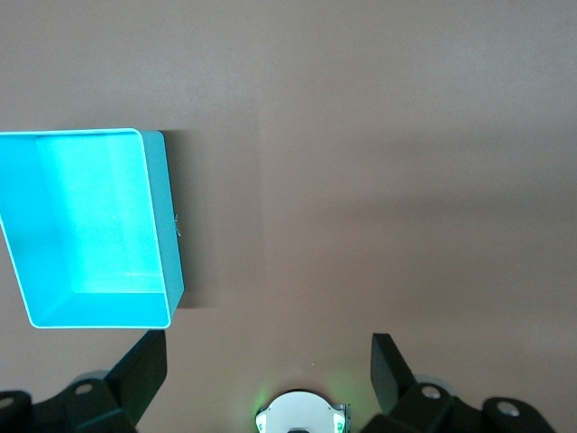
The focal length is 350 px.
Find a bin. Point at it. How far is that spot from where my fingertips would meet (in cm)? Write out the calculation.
Where the fingertips would meet: at (269, 352), depth ≈ 16.4 cm
Bin: at (169, 226), depth ≈ 59.8 cm
Ahead = object depth - fingertip depth = 59.8 - 16.4 = 43.4 cm
Right of the fingertips ≈ -19.9 cm
Down from the fingertips ≈ -5.1 cm
Straight-line distance = √(ahead² + right² + down²) = √(43.4² + (-19.9)² + (-5.1)²) = 48.0 cm
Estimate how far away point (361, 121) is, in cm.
56.1
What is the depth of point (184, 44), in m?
0.54
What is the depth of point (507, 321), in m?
0.66
